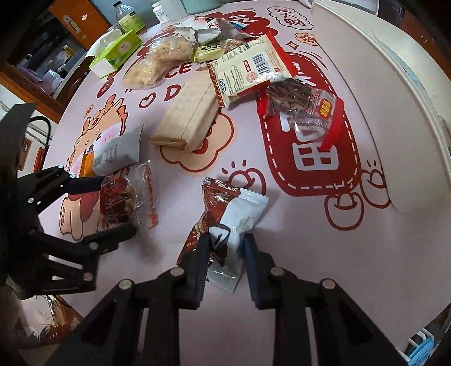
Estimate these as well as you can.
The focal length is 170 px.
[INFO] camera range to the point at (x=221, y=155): 15 cm
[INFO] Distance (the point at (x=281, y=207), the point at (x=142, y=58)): 42 cm
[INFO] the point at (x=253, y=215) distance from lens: 11 cm
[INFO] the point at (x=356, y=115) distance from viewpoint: 13 cm
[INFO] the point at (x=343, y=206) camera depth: 12 cm
